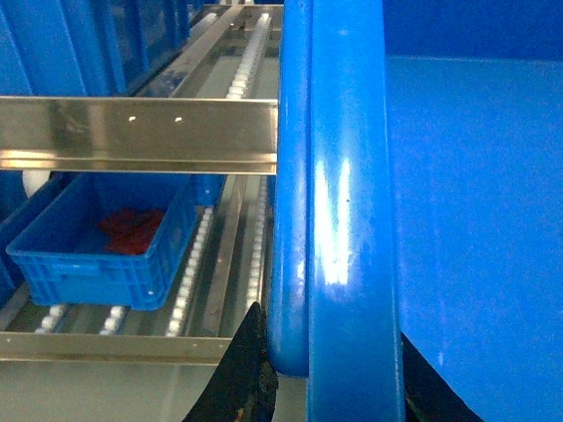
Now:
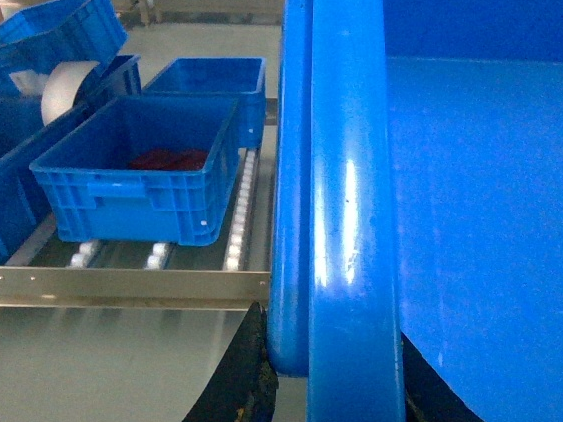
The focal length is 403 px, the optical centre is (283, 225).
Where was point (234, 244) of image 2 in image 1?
[179, 307]
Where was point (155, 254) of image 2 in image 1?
[112, 316]
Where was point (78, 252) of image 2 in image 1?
[48, 314]
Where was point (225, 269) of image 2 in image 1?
[167, 332]
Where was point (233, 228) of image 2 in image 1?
[180, 291]
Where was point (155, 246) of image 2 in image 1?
[113, 309]
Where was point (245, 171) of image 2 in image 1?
[199, 230]
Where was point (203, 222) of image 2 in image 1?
[150, 292]
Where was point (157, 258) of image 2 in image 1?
[113, 320]
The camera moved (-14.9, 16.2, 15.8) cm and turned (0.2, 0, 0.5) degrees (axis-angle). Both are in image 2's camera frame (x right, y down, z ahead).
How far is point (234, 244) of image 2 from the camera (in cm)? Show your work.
Match in image 1: (179, 307)
Lens distortion: small
Corrected for the turn = (179, 307) rotated by (-0.2, 0, -0.5) degrees = (180, 309)
Disparity in y = 309 - 244 = 65 px
Pixels from centre = 309 - 225 = 84 px
Depth = (focal length · move down - pixels from centre · move ahead) / disparity = (403 · 16.2 - 84 · 15.8) / 65 = (6528.6 - 1327.2) / 65 = 5201.4 / 65 = 80.0 cm
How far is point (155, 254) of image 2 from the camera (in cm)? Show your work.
Match in image 1: (112, 316)
Lens distortion: small
Corrected for the turn = (112, 316) rotated by (-0.2, 0, -0.5) degrees = (113, 319)
Disparity in y = 319 - 254 = 65 px
Pixels from centre = 319 - 225 = 94 px
Depth = (focal length · move down - pixels from centre · move ahead) / disparity = (403 · 16.2 - 94 · 15.8) / 65 = (6528.6 - 1485.2) / 65 = 5043.4 / 65 = 77.6 cm
